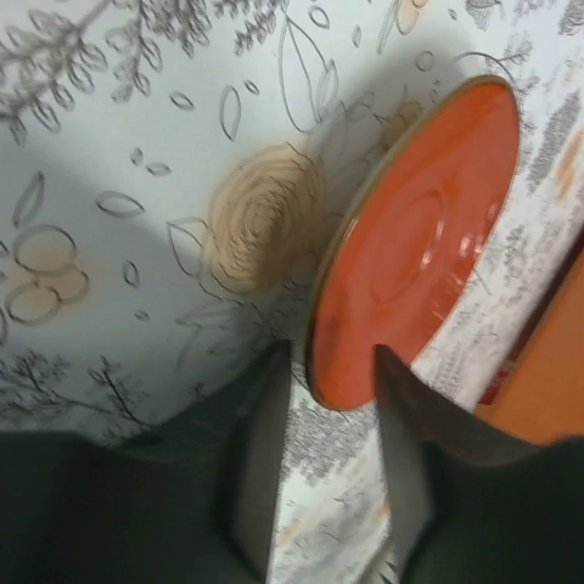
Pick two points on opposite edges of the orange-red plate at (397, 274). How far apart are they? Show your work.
Actual size ≈ 11.0 cm
Opposite edges: (321, 403), (503, 81)
Apparent size = √((503 - 321)² + (403 - 81)²) = 370 px
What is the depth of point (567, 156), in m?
0.32
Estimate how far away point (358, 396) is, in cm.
17.2
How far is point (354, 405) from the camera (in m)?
0.17
